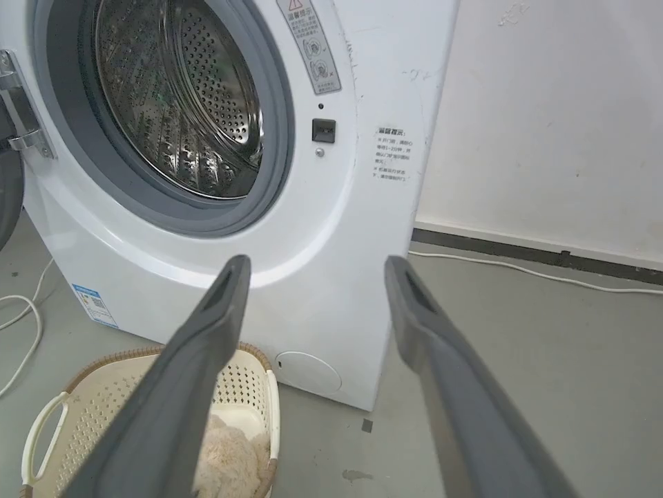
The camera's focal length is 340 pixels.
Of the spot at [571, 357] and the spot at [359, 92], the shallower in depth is the spot at [359, 92].
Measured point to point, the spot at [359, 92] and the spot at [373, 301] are 23.4 cm apart.
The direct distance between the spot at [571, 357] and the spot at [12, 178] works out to 100.9 cm.
